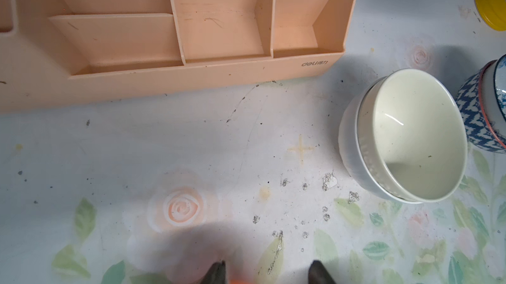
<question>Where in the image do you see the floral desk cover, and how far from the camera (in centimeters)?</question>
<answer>x=200, y=155, 21.1 cm</answer>
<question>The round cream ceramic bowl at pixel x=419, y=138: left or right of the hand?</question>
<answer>right</answer>
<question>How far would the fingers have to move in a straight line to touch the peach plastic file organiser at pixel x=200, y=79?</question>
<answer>16.0 cm</answer>
